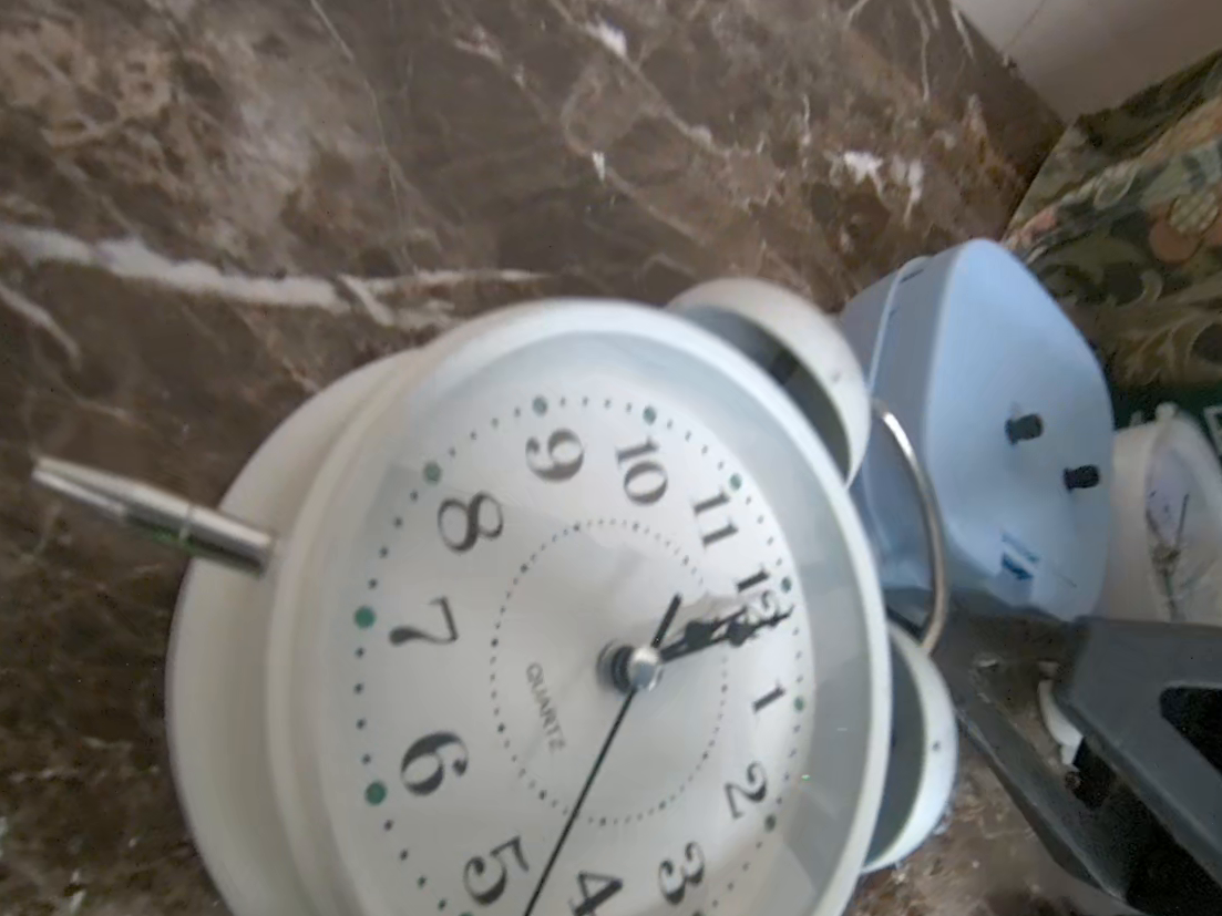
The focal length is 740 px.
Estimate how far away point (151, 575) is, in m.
0.118
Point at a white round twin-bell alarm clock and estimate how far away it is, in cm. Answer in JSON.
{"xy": [536, 699], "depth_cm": 10.4}
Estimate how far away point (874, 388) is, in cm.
19.0
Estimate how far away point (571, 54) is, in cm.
17.8
